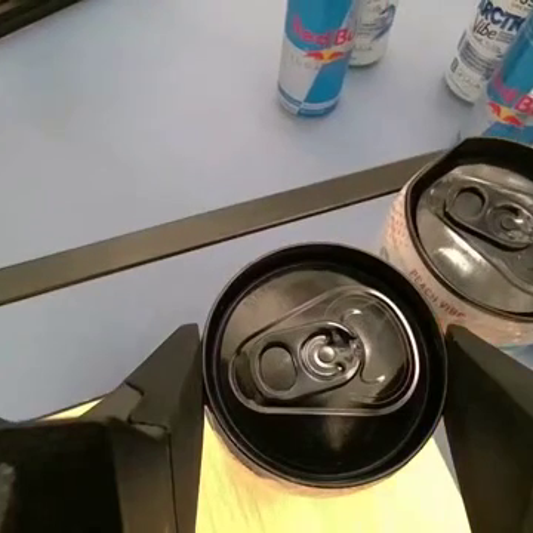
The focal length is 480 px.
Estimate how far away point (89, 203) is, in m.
0.340
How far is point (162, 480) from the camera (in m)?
0.067
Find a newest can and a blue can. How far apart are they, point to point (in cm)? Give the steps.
Newest can: at (490, 34), depth ~ 37.1 cm
Blue can: at (305, 95), depth ~ 37.1 cm
Gap across the image ~ 15.2 cm
Depth gap = 37.1 - 37.1 = 0.0 cm
Straight-line distance = sqrt(gap across the image**2 + depth gap**2) = sqrt(15.2**2 + 0.0**2) = 15.2 cm
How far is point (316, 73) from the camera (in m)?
0.353
